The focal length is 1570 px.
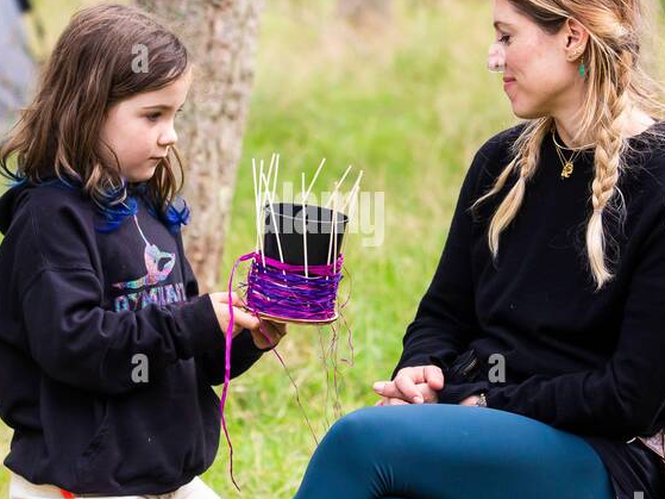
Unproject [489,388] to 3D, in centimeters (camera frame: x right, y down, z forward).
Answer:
(29, 26, 293)

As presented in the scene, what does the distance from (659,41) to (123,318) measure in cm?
115

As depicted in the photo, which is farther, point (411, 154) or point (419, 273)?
point (411, 154)

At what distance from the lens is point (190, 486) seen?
3.13 metres

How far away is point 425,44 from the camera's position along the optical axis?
33.0 feet

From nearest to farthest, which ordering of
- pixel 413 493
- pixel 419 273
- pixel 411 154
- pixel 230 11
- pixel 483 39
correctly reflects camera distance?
pixel 413 493 → pixel 230 11 → pixel 419 273 → pixel 411 154 → pixel 483 39

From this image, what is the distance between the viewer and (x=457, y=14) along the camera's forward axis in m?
11.3

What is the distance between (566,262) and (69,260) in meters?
0.91

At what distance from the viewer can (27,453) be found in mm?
2866

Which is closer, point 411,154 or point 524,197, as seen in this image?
point 524,197

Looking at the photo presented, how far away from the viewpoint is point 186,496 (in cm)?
311

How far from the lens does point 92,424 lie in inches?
113

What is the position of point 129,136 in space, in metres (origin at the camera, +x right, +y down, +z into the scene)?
(-0.37, -0.21, 2.89)

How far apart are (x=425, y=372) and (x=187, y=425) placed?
465 mm

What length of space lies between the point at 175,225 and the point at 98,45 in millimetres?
424

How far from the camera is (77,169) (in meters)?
2.90

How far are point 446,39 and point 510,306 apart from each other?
7374mm

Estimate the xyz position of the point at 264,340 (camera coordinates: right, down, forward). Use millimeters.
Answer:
(-127, 170, 2944)

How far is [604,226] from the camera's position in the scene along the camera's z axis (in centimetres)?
285

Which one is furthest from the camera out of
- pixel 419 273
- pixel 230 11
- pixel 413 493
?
pixel 419 273

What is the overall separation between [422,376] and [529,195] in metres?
0.40

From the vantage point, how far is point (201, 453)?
302cm

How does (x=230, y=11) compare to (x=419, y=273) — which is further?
(x=419, y=273)
